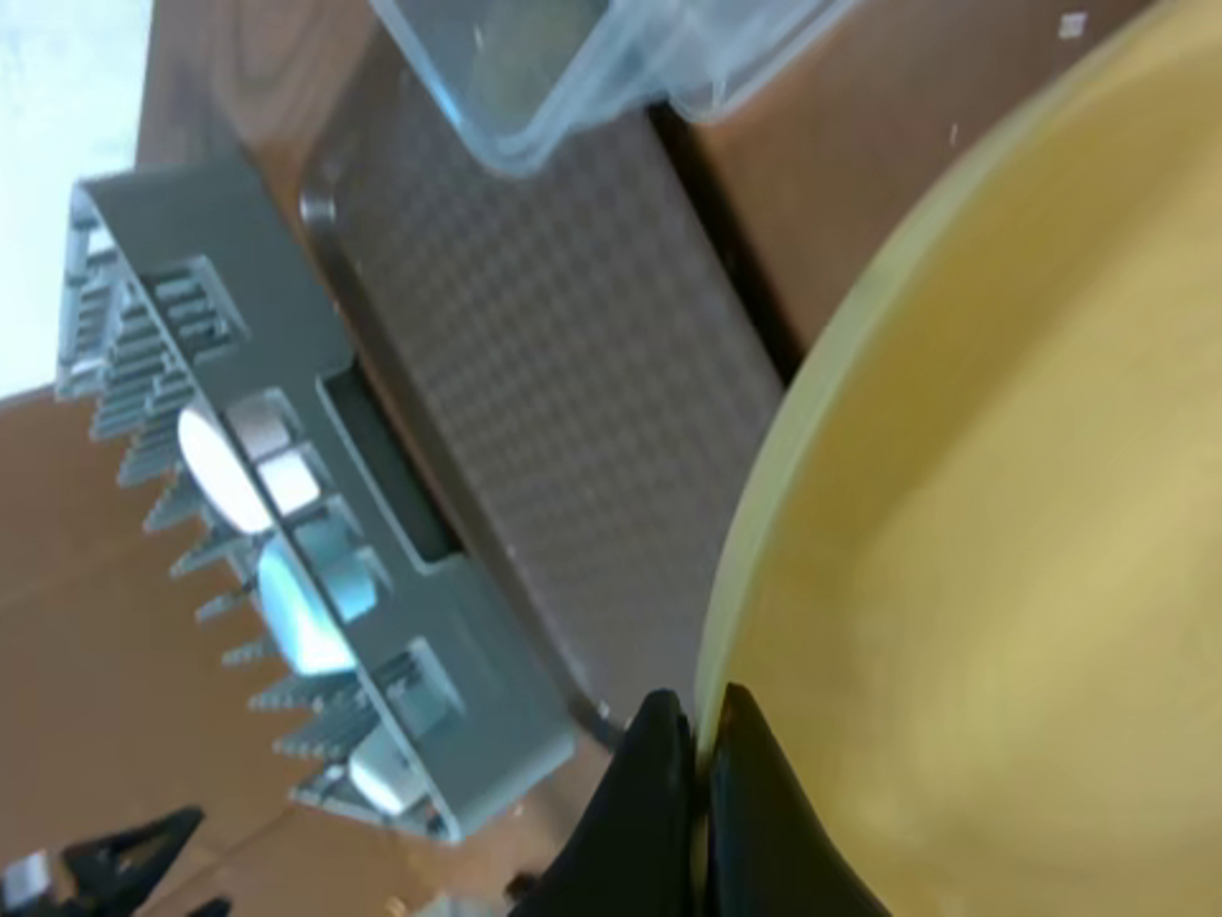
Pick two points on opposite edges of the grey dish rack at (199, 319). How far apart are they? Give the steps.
Actual span ≈ 47.0 cm
Edge pixels: (95, 179), (477, 826)
Span in pixels = √((477 - 95)² + (826 - 179)²) = 751 px
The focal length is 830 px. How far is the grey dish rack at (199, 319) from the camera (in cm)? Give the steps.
Distance = focal length · actual span / span in pixels = 830 · 47.0 / 751 = 51.9 cm
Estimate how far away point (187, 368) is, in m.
0.50
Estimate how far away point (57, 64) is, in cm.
55.6
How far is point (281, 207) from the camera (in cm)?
55.0
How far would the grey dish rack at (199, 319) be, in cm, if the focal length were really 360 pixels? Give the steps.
Distance = focal length · actual span / span in pixels = 360 · 47.0 / 751 = 22.5 cm
